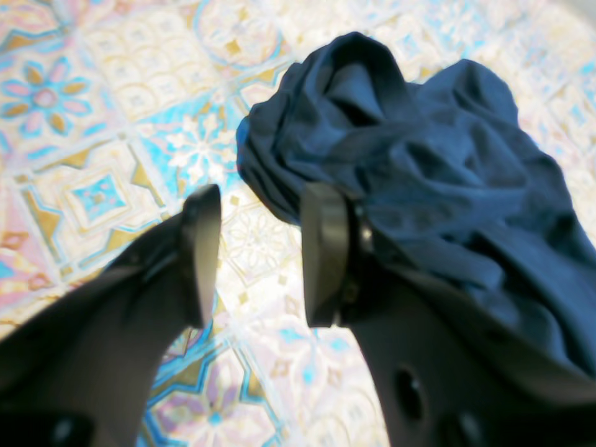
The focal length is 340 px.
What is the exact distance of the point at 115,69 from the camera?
0.28 metres

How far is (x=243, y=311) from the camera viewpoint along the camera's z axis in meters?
0.25

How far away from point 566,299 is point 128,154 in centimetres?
38.0

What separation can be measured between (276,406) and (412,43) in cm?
39.7

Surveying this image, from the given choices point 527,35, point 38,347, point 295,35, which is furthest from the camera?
point 527,35

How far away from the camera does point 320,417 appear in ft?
0.82

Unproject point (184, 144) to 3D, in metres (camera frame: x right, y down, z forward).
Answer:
(-0.094, -0.066, 0.274)

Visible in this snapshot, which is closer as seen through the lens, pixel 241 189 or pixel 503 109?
pixel 241 189

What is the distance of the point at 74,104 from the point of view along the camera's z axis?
256 mm

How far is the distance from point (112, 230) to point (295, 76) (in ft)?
0.68

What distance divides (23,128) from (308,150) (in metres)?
0.22

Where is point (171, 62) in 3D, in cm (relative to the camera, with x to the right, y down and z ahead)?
(-11.3, -14.4, 29.4)

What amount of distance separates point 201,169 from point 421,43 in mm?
302

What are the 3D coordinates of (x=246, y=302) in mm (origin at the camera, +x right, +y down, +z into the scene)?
(-39, 60, 254)

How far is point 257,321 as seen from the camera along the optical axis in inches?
9.95

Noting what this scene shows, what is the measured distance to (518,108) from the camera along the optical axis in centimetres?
42.0

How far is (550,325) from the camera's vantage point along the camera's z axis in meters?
0.29

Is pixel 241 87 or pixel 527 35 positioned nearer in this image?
pixel 241 87

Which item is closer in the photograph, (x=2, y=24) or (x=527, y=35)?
(x=2, y=24)

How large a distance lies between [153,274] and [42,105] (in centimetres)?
25.9

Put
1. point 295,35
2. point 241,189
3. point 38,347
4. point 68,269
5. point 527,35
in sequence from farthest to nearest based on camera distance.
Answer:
point 527,35
point 295,35
point 241,189
point 68,269
point 38,347

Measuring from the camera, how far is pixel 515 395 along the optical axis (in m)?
0.05

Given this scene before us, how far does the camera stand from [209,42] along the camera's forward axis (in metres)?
0.31
